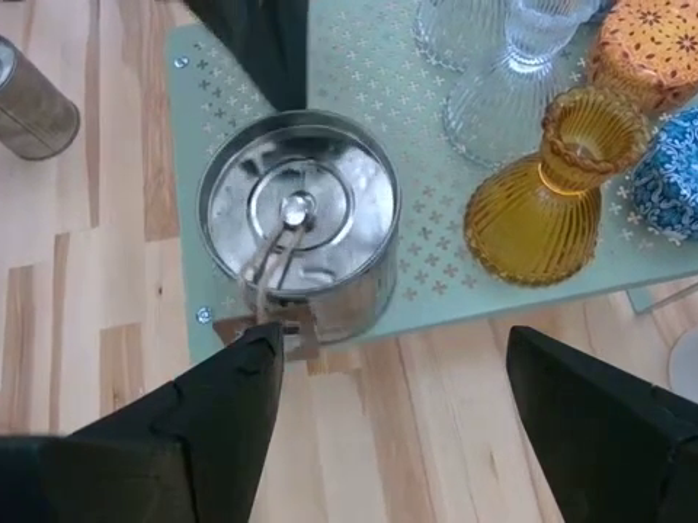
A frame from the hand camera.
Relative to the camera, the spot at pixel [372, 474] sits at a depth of 36 cm.
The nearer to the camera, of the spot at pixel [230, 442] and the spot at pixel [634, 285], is the spot at pixel [230, 442].
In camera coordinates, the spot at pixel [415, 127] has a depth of 28 cm.
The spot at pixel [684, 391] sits 34 cm from the camera.
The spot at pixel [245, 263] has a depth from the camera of 16 cm.
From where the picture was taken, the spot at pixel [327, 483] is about 36 cm away.
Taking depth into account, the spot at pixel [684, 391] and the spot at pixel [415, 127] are 28 cm apart.
